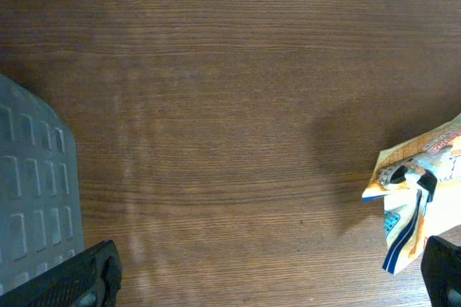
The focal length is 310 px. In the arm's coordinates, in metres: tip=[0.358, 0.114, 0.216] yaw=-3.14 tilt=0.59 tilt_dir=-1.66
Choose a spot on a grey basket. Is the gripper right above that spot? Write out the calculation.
Grey basket: pixel (25, 212)
Where the gripper would land: (258, 208)
Gap right in the image ≈ -0.166 m
Gap up in the image ≈ 0.002 m
Image right, in the arm's axes = (cos(yaw), sin(yaw)) = (cos(-3.14), sin(-3.14)) = (-1.000, -0.002)
Image up, in the arm's axes = (-sin(yaw), cos(yaw)) = (0.002, -1.000)
Move = gap right × image right + gap up × image up = -0.166 × (-1.000, -0.002) + 0.002 × (0.002, -1.000) = (0.166, -0.002) m
Target = tip + move = (0.358, 0.114) + (0.166, -0.002) = (0.524, 0.112) m
Distance to move = √(0.166² + (-0.002)²) = 0.166 m
Lined up (within 0.02 m)? 0.166 ≥ 0.02, so no
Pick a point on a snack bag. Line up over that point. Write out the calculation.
Snack bag: pixel (458, 176)
Where the gripper would land: (258, 208)
Gap right in the image ≈ 0.193 m
Gap up in the image ≈ 0.034 m
Image right, in the arm's axes = (cos(yaw), sin(yaw)) = (cos(-3.14), sin(-3.14)) = (-1.000, -0.002)
Image up, in the arm's axes = (-sin(yaw), cos(yaw)) = (0.002, -1.000)
Move = gap right × image right + gap up × image up = 0.193 × (-1.000, -0.002) + 0.034 × (0.002, -1.000) = (-0.193, -0.034) m
Target = tip + move = (0.358, 0.114) + (-0.193, -0.034) = (0.165, 0.080) m
Distance to move = √((-0.193)² + (-0.034)²) = 0.196 m
Lined up before the move (within 0.02 m)? 0.196 ≥ 0.02, so no
